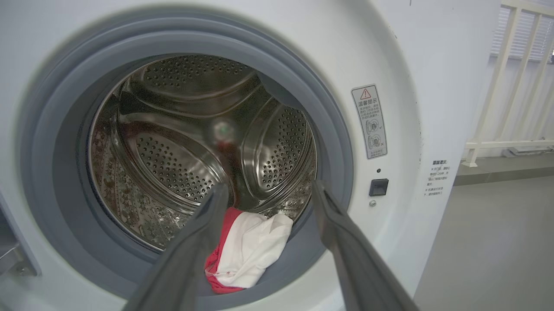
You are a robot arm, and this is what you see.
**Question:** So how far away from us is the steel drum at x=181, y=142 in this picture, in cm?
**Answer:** 56.0 centimeters

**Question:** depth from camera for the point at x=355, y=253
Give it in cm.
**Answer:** 6.8 centimeters

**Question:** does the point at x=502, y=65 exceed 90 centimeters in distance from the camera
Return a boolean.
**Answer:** true

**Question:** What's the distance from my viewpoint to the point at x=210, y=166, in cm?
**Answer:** 59.1 centimeters

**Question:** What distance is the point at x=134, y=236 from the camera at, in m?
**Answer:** 0.312 meters

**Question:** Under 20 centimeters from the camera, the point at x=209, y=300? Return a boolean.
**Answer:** false

